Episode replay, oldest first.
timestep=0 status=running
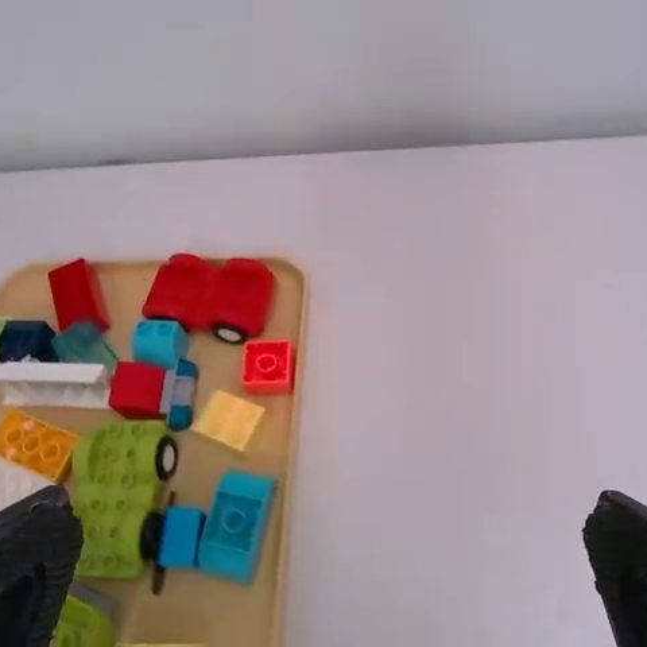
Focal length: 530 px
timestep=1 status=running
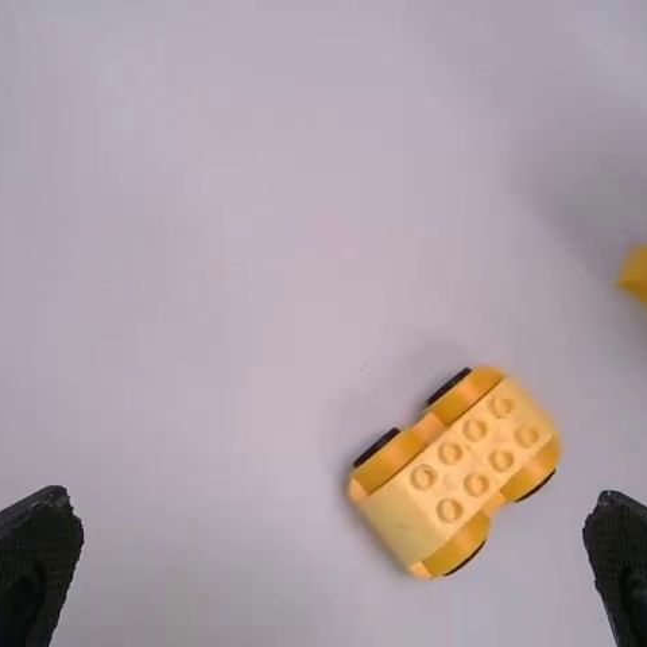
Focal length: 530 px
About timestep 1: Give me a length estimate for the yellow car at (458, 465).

It comes to about 0.089 m.

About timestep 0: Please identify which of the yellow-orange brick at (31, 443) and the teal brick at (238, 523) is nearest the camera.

The teal brick is in front.

